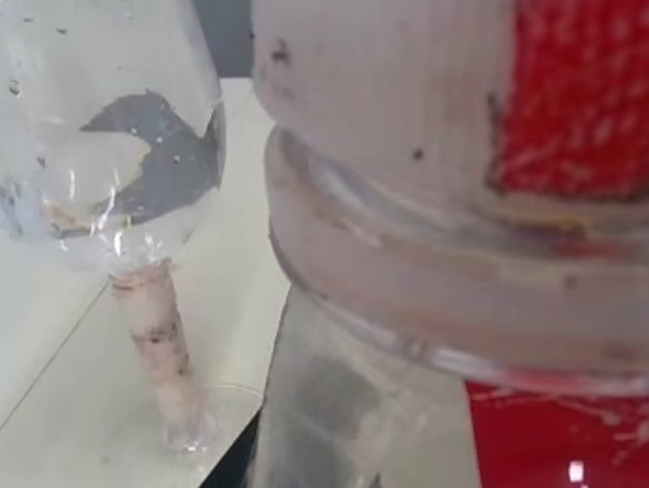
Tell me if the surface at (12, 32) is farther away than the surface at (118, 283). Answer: no
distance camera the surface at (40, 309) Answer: 413 millimeters
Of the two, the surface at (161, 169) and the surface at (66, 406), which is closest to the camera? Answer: the surface at (161, 169)
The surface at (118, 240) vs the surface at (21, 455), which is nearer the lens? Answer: the surface at (118, 240)
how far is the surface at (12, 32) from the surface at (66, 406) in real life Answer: 210 millimeters
